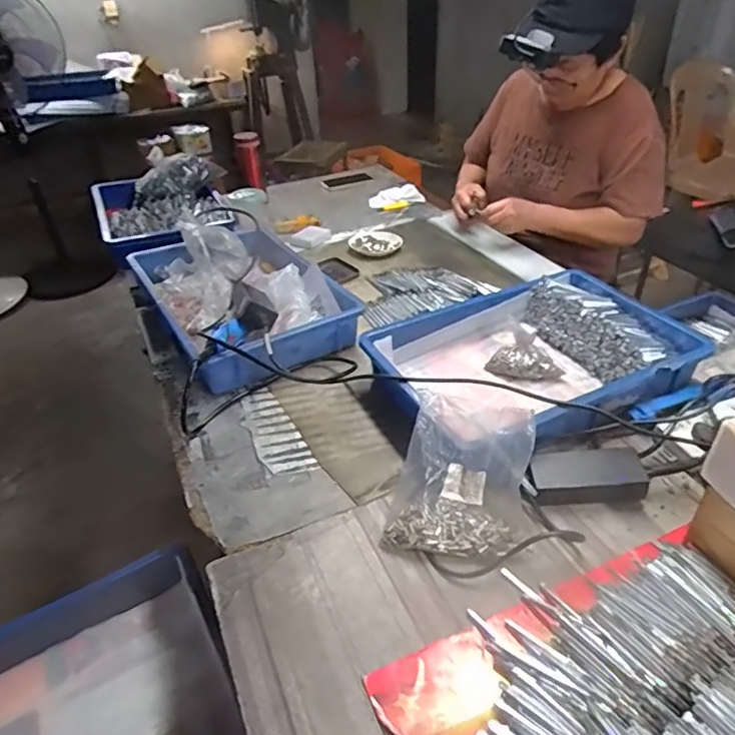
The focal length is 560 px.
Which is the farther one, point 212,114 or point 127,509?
point 212,114

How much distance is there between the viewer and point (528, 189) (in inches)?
46.83

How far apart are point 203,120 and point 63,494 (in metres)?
1.65

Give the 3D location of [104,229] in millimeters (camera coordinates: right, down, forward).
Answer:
(-539, -282, 1141)

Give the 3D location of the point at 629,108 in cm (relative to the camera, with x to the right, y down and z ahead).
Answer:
(49.3, -48.7, 104.7)

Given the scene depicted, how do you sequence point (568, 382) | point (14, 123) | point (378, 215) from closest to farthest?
1. point (568, 382)
2. point (378, 215)
3. point (14, 123)

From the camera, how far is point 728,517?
1.802 ft

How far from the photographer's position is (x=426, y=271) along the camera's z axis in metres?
1.08

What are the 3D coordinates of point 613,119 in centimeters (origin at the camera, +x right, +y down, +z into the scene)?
(46.8, -47.2, 105.9)

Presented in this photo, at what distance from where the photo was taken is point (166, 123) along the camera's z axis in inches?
91.46

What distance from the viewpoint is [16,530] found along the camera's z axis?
4.572ft

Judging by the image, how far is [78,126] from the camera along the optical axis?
215.8 cm

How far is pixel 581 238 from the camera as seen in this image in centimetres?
115.9

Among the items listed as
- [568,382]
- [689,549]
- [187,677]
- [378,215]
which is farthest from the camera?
[378,215]

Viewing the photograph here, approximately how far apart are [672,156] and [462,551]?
213.3 centimetres

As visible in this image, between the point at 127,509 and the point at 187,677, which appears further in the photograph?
the point at 127,509

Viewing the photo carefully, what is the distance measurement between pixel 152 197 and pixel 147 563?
910mm

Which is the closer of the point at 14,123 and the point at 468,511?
the point at 468,511

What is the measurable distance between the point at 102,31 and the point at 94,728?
2.60 metres

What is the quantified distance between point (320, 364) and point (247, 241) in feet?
1.25

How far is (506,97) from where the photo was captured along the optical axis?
47.55 inches

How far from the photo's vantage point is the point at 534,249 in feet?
3.89

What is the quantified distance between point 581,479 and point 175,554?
0.52 meters
